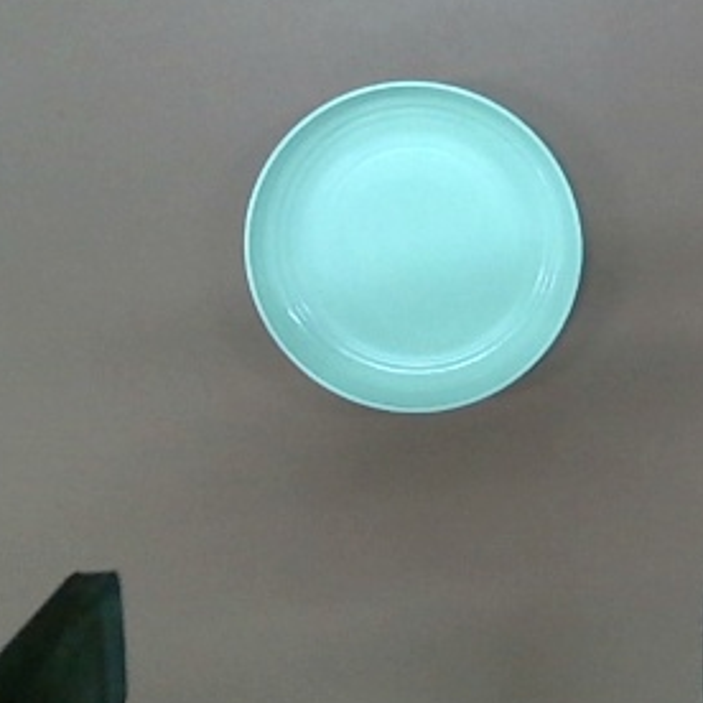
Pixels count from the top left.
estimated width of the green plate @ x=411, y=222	19.7 centimetres.
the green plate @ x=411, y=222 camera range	59.6 centimetres.
